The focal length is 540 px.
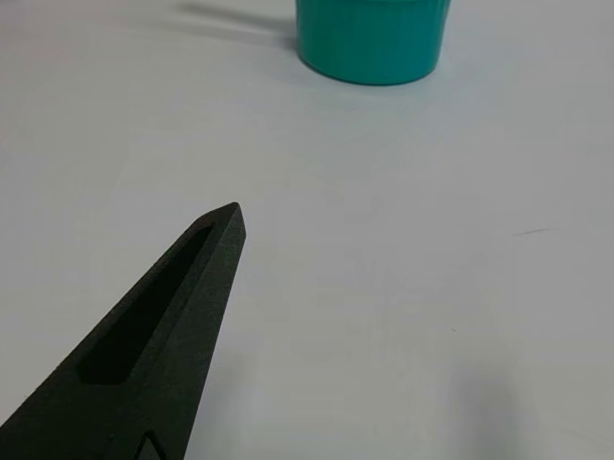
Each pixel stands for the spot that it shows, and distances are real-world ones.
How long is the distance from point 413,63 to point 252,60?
0.115 m

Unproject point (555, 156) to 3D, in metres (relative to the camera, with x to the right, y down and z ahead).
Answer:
(0.154, -0.046, 0.316)

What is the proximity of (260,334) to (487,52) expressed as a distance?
31.7cm

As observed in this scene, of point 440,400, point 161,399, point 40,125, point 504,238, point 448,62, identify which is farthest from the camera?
point 448,62

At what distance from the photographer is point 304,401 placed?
0.201 meters

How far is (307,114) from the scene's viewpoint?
34.9 cm

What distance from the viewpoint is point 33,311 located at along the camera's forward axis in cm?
23.6

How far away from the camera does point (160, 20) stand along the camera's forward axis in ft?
1.461

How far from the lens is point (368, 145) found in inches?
12.75

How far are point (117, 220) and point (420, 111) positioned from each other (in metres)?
0.196

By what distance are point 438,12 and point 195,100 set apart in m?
0.167

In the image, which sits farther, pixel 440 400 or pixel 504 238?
pixel 504 238

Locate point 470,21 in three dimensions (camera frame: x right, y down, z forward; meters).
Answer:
(0.145, -0.185, 0.466)

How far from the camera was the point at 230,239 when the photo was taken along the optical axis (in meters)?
0.126

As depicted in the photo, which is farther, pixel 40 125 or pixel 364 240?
pixel 40 125

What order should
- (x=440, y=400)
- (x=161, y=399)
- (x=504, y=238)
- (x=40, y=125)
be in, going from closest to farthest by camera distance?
(x=161, y=399) → (x=440, y=400) → (x=504, y=238) → (x=40, y=125)

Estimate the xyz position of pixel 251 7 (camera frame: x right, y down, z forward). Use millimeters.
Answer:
(-44, -186, 471)

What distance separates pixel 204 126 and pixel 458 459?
237 mm

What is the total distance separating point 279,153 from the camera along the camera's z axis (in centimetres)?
31.7

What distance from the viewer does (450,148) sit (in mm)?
322

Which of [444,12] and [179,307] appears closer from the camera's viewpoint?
[179,307]

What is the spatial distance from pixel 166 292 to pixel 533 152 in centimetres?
27.7

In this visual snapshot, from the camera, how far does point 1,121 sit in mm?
339
